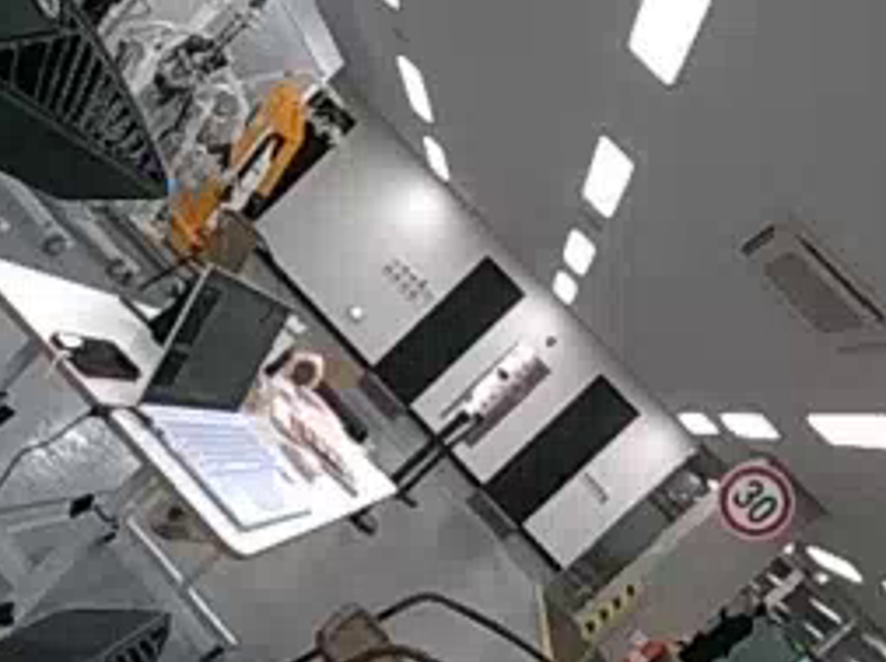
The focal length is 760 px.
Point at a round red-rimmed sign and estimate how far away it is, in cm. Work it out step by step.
Location: (758, 495)
Endpoints: (728, 472), (787, 532)
Span in pixels = sqrt((787 - 728)^2 + (532 - 472)^2) = 84 px
Physical span ≈ 50.6 cm
Distance from the camera = focal length * physical span / span in pixels = 760 * 50.6 / 84 = 457.8 cm
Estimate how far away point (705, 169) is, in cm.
405.7
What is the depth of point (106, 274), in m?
4.155
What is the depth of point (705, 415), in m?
8.156
